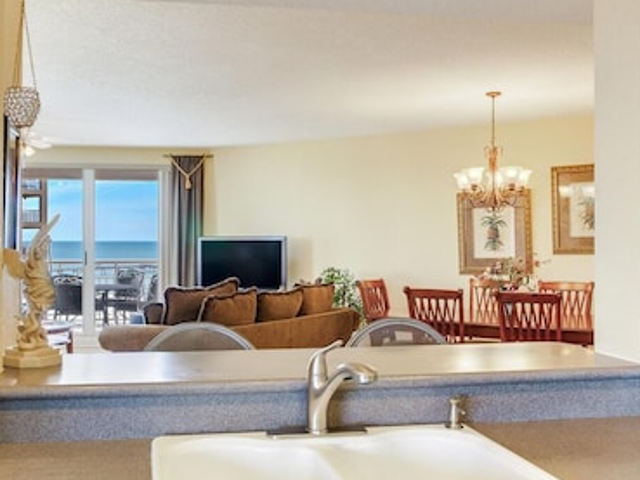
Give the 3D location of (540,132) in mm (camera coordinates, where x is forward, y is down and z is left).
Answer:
(6064, -959, -1947)

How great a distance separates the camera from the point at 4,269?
5.95 feet

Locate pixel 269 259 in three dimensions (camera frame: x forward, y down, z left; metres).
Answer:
(7.20, 0.21, 0.57)

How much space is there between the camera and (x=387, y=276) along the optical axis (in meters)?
6.74

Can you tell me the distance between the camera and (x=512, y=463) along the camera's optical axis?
5.03 ft

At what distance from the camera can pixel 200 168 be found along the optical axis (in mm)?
7571

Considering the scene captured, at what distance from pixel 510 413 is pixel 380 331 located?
0.89 meters

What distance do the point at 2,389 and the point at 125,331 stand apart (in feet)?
7.38

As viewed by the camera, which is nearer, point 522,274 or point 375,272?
point 522,274

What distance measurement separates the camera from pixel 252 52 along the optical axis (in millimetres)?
3792

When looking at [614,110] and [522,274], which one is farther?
[522,274]

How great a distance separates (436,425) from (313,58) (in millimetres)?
2670

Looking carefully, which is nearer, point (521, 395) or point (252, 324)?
point (521, 395)

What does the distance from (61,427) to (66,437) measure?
0.10ft

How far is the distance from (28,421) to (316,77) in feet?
10.7

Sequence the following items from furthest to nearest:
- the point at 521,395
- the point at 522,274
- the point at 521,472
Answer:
the point at 522,274
the point at 521,395
the point at 521,472

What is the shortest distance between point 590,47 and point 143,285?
546 centimetres

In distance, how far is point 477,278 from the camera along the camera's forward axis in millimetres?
6170

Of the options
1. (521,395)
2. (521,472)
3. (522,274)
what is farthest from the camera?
(522,274)

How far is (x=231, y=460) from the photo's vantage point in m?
1.60

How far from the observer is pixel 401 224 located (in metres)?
6.67

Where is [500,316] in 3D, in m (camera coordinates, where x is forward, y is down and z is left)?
(4.48, 0.51, -1.19)

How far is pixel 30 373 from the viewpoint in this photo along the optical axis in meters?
1.74
